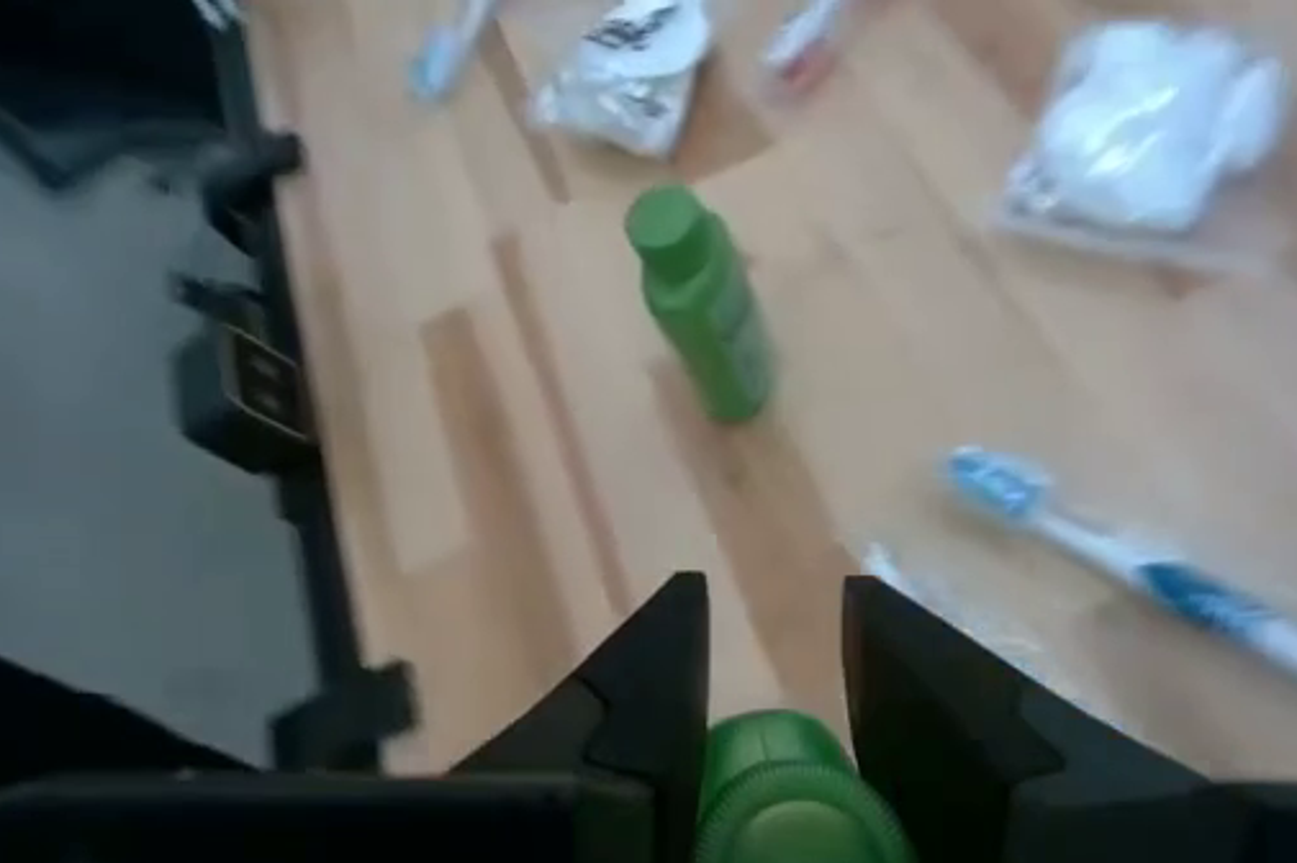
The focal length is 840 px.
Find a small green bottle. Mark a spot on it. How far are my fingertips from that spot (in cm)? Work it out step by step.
Where the fingertips would meet: pixel (782, 611), depth ≈ 10.9 cm
Small green bottle: pixel (776, 820), depth ≈ 7.2 cm
Ahead = object depth - fingertip depth = 7.2 - 10.9 = -3.7 cm
Right of the fingertips ≈ -0.4 cm
Down from the fingertips ≈ 1.2 cm
Total distance = sqrt(ahead^2 + right^2 + down^2) = sqrt((-3.7)^2 + (-0.4)^2 + 1.2^2) = 3.9 cm
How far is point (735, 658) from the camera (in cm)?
28.3
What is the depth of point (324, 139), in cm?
44.1
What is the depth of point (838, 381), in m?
0.311
